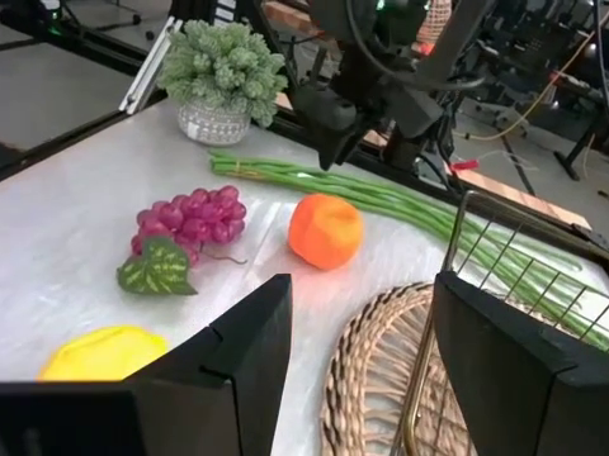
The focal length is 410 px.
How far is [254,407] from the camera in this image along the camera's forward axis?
0.234 feet

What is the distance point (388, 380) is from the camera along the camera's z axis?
12.80 inches

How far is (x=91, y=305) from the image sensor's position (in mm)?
307

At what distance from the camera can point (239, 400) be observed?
6.4 centimetres

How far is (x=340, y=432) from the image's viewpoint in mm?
278

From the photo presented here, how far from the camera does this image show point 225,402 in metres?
0.058

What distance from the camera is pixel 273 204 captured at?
1.571 ft

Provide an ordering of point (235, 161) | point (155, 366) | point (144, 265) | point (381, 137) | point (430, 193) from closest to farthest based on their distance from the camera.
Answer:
point (155, 366) < point (144, 265) < point (235, 161) < point (430, 193) < point (381, 137)

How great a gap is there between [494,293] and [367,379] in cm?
23.4

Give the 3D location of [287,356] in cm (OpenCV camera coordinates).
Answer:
(-0.4, 3.0, 9.7)

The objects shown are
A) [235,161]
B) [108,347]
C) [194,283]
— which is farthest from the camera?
[235,161]

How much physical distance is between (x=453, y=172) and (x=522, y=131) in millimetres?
4127

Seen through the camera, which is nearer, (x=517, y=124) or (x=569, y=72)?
(x=569, y=72)

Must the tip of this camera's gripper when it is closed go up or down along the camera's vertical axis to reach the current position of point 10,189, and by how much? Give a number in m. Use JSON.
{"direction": "up", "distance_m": 0.052}

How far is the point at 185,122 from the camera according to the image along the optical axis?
1.675 ft

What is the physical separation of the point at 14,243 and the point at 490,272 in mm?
483

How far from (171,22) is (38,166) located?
288 millimetres

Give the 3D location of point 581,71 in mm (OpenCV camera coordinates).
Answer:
(2460, -1390, 3471)

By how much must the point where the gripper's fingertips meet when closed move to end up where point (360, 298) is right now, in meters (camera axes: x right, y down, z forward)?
(0.037, 0.050, 0.290)

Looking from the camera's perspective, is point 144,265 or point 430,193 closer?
point 144,265

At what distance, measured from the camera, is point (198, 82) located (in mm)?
462

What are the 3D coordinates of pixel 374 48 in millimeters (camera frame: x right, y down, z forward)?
(65, -164, 372)

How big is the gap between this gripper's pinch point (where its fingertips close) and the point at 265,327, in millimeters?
40

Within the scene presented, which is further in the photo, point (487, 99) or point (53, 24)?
point (487, 99)

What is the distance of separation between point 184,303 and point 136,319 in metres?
0.037

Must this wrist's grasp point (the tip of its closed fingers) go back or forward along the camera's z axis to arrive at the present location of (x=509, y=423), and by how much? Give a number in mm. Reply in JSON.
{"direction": "back", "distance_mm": 40}

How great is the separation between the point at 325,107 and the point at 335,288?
169 mm
